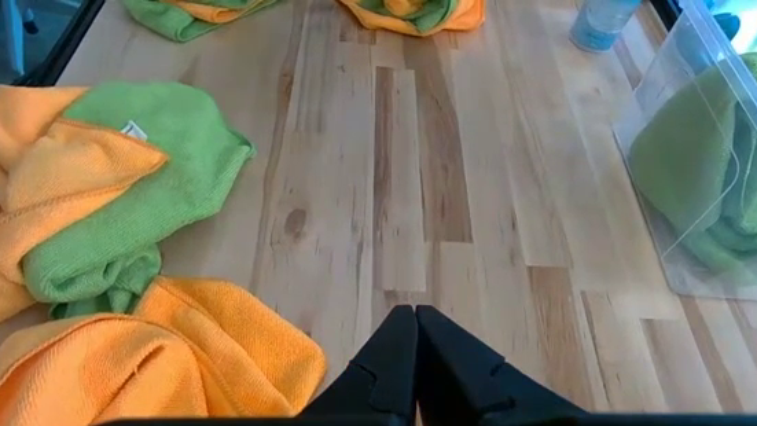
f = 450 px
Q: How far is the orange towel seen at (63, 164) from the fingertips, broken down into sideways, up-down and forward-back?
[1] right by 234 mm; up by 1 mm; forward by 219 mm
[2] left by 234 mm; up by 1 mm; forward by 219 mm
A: 2
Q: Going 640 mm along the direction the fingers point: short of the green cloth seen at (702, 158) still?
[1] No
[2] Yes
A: 1
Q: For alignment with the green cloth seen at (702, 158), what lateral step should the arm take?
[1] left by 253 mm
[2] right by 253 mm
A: 2
